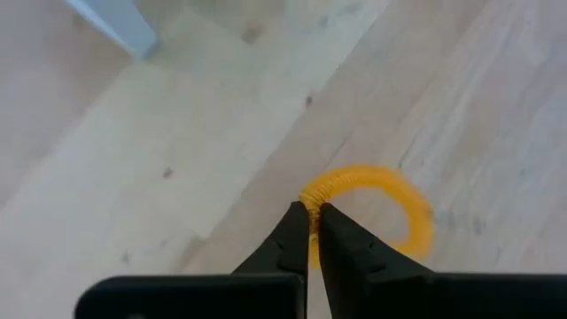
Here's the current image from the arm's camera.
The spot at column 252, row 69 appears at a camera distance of 158 mm.
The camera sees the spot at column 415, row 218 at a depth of 150 mm.
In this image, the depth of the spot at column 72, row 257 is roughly 142 mm.
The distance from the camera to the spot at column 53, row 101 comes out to 152 mm.
